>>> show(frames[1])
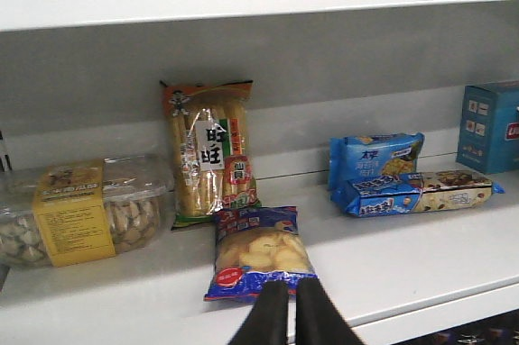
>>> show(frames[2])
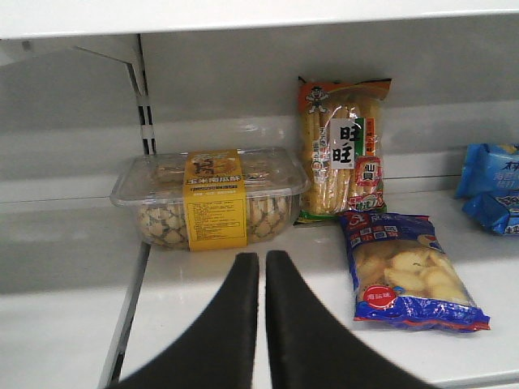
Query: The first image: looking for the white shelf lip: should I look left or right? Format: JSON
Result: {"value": "left"}
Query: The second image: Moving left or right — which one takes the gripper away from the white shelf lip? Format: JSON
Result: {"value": "right"}
